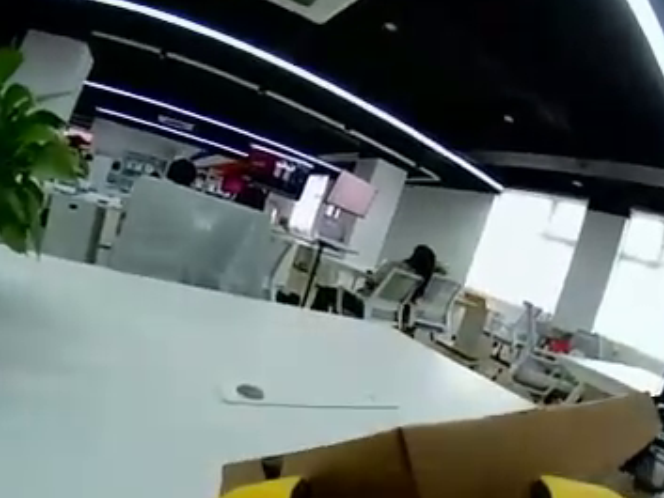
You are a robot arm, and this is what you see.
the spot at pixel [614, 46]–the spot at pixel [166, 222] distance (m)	2.8
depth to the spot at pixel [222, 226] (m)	1.2
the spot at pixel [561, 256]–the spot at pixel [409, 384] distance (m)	4.8
